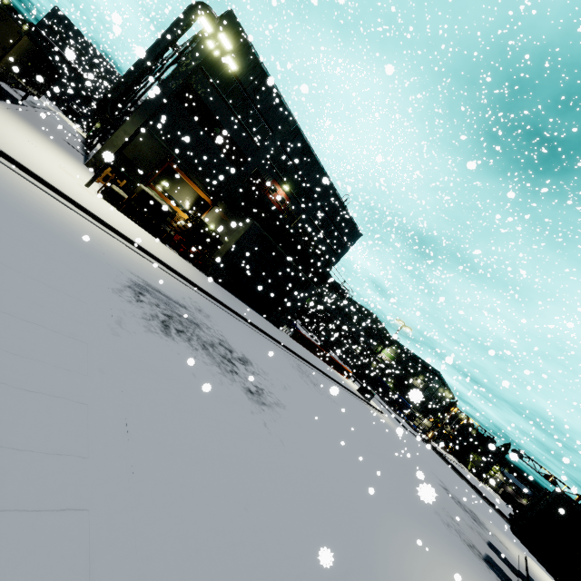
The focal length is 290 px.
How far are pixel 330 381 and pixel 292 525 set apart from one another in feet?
66.3

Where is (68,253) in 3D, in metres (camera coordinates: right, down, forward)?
(-5.54, -0.92, 7.25)

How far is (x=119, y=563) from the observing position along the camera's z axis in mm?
2656

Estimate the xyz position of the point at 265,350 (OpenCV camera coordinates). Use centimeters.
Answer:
(-131, 316, 1520)

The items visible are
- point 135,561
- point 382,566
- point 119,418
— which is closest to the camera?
point 135,561

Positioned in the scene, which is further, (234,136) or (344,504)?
(234,136)

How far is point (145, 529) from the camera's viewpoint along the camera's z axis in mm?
3070

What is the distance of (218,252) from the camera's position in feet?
65.7

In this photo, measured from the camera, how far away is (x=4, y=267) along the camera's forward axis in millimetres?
4945

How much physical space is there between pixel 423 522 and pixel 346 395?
45.5ft

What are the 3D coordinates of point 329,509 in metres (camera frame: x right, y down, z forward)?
(0.84, 4.79, 6.35)

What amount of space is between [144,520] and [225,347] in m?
7.46

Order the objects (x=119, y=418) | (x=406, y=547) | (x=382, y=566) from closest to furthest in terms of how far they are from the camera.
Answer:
(x=119, y=418) → (x=382, y=566) → (x=406, y=547)

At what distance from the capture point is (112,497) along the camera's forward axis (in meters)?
3.09

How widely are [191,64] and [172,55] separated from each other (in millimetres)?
16392

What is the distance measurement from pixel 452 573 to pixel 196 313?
1173 centimetres

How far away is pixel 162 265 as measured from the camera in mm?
13312

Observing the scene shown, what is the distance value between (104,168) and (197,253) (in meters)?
6.64

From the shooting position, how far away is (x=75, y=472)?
302 cm

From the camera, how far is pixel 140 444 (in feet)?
13.0

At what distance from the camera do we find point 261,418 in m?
7.73

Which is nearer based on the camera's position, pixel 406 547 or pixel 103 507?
pixel 103 507

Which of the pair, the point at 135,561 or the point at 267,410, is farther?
the point at 267,410
